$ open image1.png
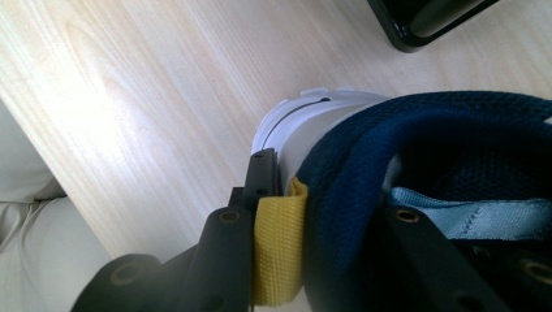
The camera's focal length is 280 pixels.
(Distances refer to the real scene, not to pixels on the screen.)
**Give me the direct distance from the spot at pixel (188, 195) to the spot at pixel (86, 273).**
approx. 0.196 m

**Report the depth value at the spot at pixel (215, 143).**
approx. 0.184 m

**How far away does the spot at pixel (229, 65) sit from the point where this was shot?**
approx. 0.177 m

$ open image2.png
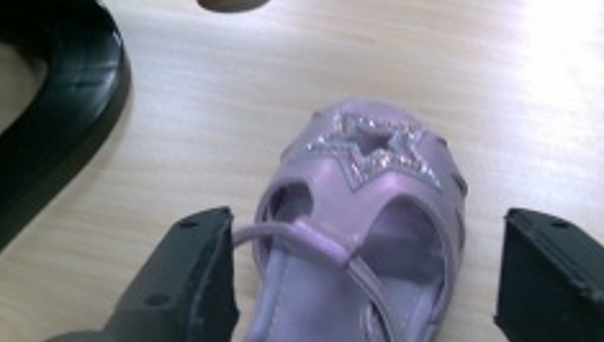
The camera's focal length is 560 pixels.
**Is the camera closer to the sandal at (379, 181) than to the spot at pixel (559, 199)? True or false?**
true

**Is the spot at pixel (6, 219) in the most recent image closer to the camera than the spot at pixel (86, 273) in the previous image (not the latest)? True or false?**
true

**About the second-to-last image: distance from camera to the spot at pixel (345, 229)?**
approx. 0.068 m

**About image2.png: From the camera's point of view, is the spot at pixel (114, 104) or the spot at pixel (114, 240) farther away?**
the spot at pixel (114, 104)

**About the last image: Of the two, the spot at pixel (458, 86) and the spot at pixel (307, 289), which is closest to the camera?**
the spot at pixel (307, 289)

